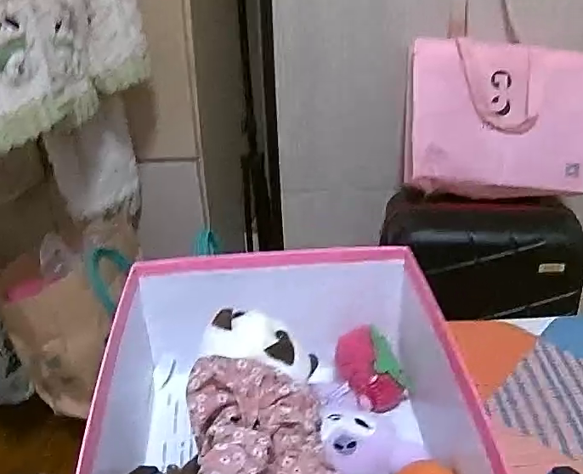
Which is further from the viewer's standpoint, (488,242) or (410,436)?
(488,242)

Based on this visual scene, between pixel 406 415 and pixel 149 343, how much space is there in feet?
0.655

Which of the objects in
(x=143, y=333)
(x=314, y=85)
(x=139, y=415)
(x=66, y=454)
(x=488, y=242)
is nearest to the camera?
(x=139, y=415)

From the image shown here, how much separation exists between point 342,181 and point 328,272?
74.8 centimetres

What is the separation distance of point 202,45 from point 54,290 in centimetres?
55.2

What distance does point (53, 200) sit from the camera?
1345 mm

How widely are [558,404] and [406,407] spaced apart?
0.121 meters

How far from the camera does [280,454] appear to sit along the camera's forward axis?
1.042ft

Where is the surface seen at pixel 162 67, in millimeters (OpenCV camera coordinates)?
(-257, -340, 1215)

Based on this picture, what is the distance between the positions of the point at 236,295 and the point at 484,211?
69.0cm

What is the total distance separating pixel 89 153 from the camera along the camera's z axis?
1191 mm

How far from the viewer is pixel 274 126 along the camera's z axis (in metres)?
1.101

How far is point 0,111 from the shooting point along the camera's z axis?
828 mm

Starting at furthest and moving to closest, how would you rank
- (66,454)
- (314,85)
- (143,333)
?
(66,454), (314,85), (143,333)

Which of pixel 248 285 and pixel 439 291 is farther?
pixel 439 291

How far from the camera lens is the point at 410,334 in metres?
0.444

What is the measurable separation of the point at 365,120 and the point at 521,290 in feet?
1.340

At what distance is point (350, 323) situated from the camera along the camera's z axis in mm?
473

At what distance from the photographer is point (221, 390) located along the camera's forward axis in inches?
13.38

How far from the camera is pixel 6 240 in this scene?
4.439 feet

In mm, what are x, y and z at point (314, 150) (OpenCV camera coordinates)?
(40, -159, 1162)

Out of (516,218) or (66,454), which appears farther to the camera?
(66,454)

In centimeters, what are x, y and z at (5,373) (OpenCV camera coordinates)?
(-57.9, 25.4, 116.2)
